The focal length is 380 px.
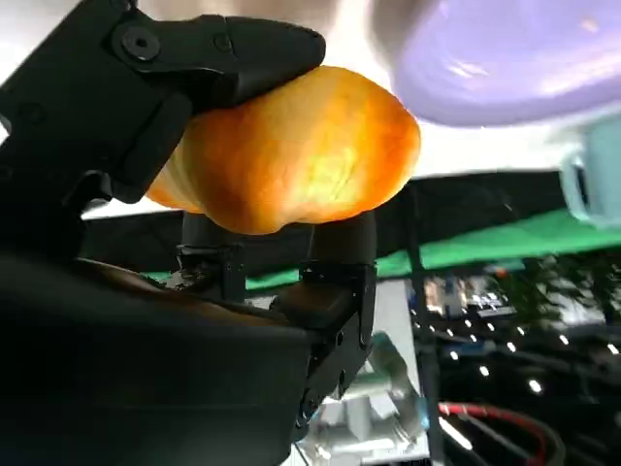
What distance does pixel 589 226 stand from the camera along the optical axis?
0.800 meters

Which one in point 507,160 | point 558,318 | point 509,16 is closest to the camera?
point 509,16

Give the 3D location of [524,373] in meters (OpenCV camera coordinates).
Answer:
(2.412, 1.545, 4.253)

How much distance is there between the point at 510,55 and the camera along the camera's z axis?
20.3 cm

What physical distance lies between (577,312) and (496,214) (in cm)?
361.7

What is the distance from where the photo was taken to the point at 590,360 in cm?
399.6

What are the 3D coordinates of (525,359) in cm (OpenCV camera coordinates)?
(242.4, 139.1, 425.6)

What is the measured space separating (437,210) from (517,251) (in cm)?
21.2

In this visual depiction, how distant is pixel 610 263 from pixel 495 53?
4280 mm

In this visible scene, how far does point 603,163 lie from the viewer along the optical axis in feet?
1.122

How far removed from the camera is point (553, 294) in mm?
3621

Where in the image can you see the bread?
(292, 146)

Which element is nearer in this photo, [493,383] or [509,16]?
[509,16]

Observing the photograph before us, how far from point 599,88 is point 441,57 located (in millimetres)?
113

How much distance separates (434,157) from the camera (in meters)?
0.397

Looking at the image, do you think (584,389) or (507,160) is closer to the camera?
(507,160)

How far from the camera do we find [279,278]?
2.399 feet

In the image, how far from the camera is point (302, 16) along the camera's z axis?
166 mm
